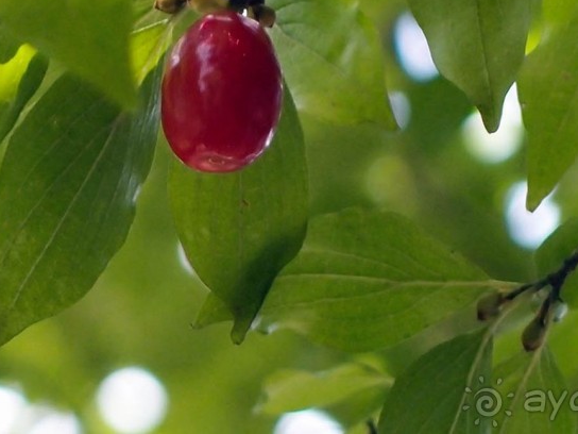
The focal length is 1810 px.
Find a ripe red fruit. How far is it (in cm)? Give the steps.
Position in the image: (221, 94)
Endpoints: (210, 170), (230, 11)
Size in the image = sqrt((230 - 210)^2 + (170 - 11)^2) = 160 px
Real size: about 1.9 cm
Depth = focal length * real size / size in the image = 1810 * 1.9 / 160 = 21.5 cm
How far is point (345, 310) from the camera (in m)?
0.251
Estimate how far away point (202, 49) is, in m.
0.215
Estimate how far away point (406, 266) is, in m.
0.254
